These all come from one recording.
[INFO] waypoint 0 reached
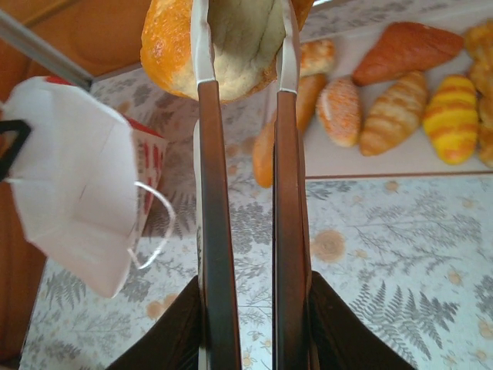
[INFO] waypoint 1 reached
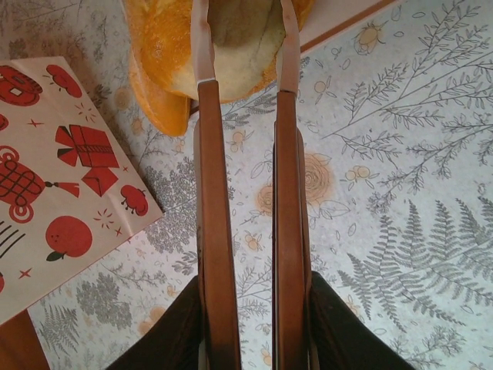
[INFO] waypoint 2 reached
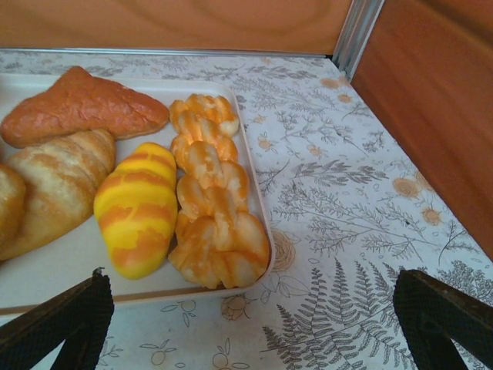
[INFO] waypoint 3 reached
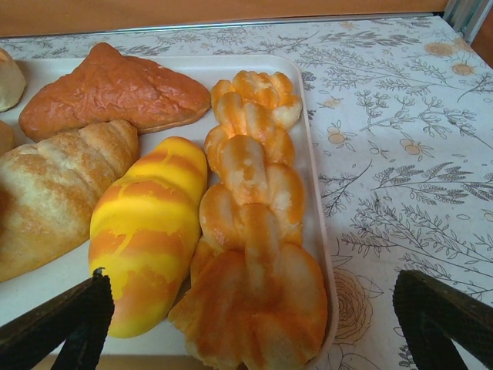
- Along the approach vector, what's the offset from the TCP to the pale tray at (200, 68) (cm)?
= 24.8
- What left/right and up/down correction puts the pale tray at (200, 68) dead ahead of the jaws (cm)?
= 5.0 left, 4.4 up
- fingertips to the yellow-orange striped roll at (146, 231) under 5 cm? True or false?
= False
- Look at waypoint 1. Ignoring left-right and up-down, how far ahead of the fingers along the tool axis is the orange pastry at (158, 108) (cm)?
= 19.8
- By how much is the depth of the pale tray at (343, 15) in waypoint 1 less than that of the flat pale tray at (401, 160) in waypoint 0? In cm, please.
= 19.2
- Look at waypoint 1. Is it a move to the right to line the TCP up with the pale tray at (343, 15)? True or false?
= True
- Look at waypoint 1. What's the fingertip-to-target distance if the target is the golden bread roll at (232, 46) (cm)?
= 11.2
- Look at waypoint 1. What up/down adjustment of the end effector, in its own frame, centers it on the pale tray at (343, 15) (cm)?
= 8.6 up
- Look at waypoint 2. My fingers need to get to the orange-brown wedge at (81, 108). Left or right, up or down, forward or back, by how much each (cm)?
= 15.2 left, 1.5 up, 19.9 forward
